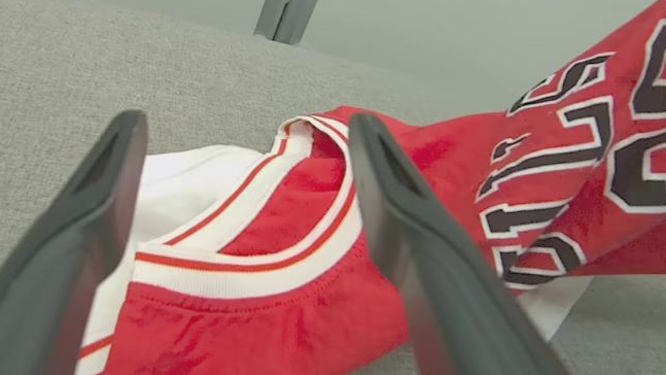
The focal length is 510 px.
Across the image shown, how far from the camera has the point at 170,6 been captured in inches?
25.96

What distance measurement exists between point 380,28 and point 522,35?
24.4cm

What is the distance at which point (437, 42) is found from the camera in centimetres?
82.4

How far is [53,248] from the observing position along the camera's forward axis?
67 mm

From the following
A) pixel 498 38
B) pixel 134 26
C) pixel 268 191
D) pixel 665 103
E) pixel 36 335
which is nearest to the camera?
pixel 36 335

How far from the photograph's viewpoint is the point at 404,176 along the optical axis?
0.091 meters

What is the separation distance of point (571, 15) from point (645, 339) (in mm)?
676

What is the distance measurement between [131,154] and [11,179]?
163 millimetres

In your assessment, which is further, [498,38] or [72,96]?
[498,38]

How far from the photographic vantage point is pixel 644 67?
8.13 inches

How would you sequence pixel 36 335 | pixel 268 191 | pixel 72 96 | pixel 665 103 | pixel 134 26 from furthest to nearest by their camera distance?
pixel 134 26
pixel 72 96
pixel 268 191
pixel 665 103
pixel 36 335

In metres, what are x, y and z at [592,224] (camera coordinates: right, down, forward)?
(0.095, 0.012, 0.210)

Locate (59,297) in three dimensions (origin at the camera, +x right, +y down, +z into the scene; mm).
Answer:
(-36, 15, 65)

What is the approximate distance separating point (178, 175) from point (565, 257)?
16.3 cm

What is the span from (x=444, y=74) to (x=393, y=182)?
0.823m

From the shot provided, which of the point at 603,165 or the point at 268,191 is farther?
the point at 268,191

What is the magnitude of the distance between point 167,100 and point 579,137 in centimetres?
21.4

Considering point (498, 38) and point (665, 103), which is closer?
point (665, 103)

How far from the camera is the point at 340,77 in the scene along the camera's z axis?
41.7 centimetres

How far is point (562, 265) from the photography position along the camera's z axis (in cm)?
21.7

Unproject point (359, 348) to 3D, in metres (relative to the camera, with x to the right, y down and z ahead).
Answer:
(0.009, 0.061, 0.211)

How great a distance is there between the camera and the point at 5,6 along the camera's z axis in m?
0.308

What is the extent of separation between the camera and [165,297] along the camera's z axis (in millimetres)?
193
